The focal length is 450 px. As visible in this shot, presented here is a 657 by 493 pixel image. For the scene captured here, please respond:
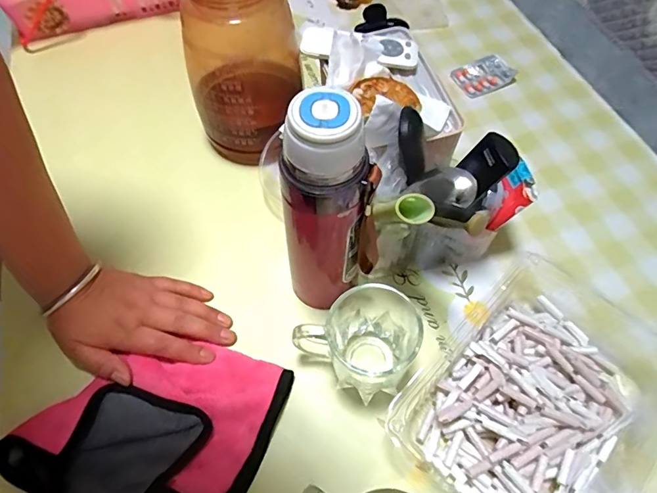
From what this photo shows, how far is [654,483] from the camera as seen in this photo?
0.363m

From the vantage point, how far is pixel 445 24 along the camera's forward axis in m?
0.685

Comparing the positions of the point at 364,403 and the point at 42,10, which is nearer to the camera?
the point at 364,403

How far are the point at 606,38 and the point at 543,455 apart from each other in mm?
942

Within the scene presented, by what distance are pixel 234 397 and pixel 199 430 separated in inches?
1.52

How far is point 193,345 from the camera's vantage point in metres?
0.408

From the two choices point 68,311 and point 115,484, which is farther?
point 68,311

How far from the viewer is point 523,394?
14.61 inches

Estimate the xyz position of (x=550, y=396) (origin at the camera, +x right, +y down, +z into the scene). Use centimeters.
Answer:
(19.0, 12.8, 38.0)

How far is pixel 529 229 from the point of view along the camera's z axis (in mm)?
511

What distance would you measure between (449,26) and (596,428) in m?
0.578

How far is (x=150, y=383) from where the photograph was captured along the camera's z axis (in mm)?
390

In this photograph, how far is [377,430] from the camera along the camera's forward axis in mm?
392

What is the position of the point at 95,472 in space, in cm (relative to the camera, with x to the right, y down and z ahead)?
(-18.3, 17.7, 35.0)

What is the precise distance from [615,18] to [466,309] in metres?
0.990

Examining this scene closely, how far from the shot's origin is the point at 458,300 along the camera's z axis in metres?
0.452

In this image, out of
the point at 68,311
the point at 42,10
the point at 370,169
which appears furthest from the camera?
the point at 42,10

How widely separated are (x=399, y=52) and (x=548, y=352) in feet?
1.106

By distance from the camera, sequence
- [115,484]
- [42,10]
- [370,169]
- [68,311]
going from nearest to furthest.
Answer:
[370,169], [115,484], [68,311], [42,10]

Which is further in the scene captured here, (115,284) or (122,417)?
(115,284)

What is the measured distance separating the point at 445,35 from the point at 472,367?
511 mm

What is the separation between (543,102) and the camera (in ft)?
1.986

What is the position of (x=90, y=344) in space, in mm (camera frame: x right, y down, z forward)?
(-208, 86, 391)
